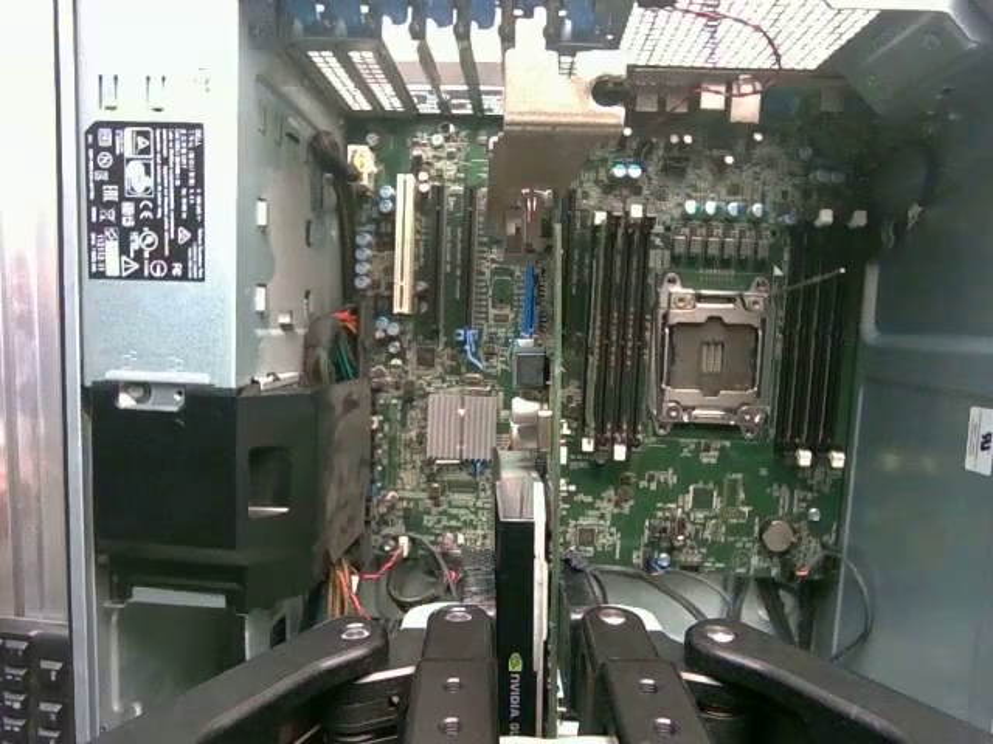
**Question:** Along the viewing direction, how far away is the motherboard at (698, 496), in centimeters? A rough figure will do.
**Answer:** 40 centimeters

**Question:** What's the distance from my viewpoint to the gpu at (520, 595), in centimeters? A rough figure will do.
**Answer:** 12 centimeters

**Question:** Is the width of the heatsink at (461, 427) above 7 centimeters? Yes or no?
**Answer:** No

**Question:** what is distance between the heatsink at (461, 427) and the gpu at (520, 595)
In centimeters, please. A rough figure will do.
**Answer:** 27 centimeters

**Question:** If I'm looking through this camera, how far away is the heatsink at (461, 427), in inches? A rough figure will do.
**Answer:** 16 inches

